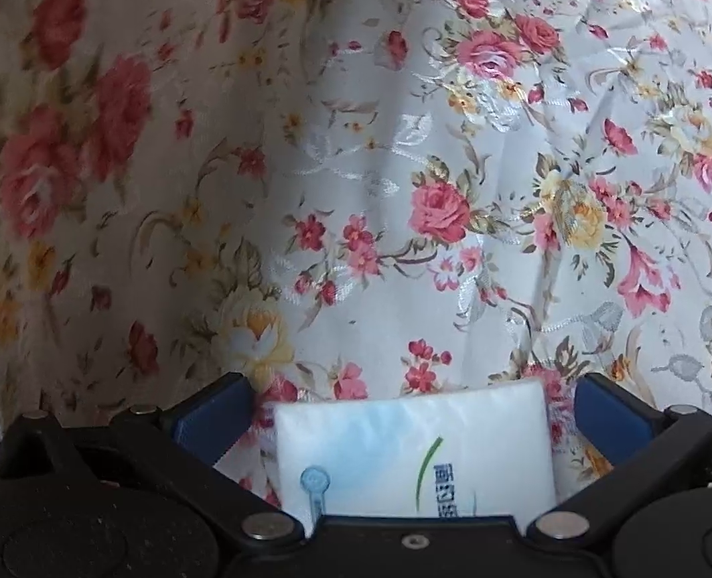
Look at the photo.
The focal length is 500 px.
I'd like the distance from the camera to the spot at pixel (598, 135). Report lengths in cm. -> About 17.3 cm from the camera.
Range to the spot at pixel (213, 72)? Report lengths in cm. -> Maybe 13.5 cm.
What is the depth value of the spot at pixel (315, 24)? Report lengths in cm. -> Around 16.5 cm.
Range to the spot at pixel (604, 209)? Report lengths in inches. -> Approximately 6.5 in.
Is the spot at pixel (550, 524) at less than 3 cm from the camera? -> no
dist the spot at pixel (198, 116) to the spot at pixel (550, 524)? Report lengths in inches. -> 5.3 in
